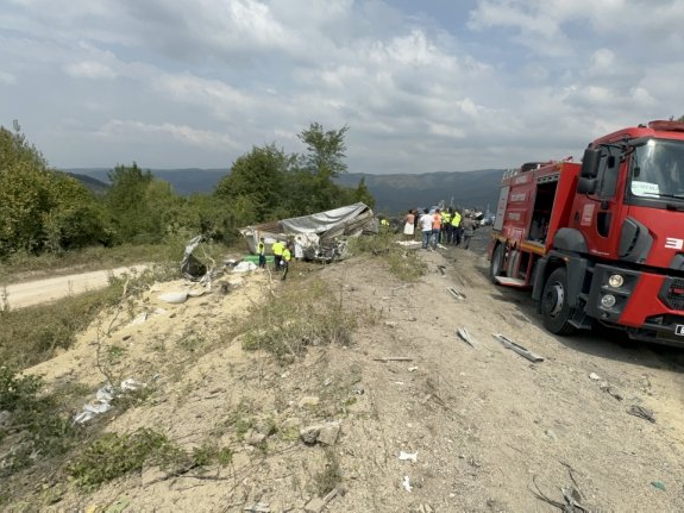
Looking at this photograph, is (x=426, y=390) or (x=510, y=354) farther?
(x=510, y=354)

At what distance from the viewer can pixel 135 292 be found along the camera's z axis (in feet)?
40.3

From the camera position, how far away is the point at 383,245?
44.5 feet

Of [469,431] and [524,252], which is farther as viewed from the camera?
[524,252]

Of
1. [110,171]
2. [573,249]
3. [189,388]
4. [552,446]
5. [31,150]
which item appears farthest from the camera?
[110,171]

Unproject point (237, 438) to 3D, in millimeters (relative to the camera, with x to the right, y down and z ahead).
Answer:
(-840, 1464, 3740)

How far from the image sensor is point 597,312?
590cm

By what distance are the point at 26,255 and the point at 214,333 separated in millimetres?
14005

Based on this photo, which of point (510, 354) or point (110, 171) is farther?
point (110, 171)

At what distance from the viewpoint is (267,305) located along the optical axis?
7.40 m

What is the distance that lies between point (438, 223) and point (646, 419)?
38.5 feet

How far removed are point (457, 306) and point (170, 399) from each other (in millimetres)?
4986

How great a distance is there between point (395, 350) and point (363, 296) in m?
2.75

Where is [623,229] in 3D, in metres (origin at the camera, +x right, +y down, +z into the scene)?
(3.53, -0.34, 5.71)

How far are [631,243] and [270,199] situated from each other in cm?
3215

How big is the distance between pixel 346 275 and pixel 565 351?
5.12m

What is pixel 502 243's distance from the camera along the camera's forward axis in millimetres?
11328

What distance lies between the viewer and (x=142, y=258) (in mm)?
20940

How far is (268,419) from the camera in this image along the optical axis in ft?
13.0

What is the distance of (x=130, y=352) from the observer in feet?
27.8

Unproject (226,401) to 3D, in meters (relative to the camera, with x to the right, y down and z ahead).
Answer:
(-1.13, 1.43, 4.58)

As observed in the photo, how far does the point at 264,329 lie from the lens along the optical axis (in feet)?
20.2

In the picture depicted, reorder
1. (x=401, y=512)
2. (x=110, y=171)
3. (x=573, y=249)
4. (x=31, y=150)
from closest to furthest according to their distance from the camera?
(x=401, y=512)
(x=573, y=249)
(x=31, y=150)
(x=110, y=171)
